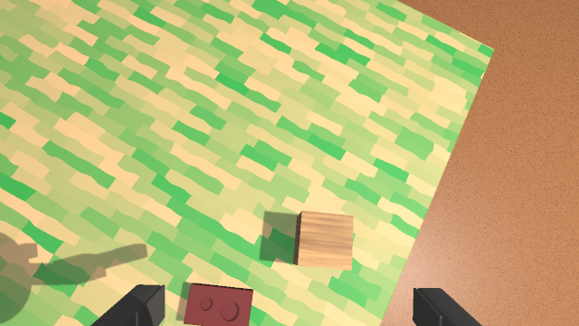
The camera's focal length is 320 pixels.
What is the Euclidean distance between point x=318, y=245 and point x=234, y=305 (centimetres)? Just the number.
11.3
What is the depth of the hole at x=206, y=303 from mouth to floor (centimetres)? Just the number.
0.3
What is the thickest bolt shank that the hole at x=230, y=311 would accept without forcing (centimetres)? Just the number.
1.9
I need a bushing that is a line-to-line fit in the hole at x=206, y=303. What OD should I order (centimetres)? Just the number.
1.3
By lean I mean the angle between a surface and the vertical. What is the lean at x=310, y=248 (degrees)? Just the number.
90
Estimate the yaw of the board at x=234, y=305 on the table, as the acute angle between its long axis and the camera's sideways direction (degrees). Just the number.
6
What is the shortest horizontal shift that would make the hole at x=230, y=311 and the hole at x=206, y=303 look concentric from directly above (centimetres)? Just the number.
2.6
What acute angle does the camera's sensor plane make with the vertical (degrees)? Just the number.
73
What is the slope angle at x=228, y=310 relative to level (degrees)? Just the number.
1
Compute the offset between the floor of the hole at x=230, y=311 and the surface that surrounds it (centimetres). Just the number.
0.4
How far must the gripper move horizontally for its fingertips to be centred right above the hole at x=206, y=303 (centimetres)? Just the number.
7.6
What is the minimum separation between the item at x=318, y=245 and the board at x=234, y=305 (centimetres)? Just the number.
5.2
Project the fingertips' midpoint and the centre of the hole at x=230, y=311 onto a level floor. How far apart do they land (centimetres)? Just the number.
5.9
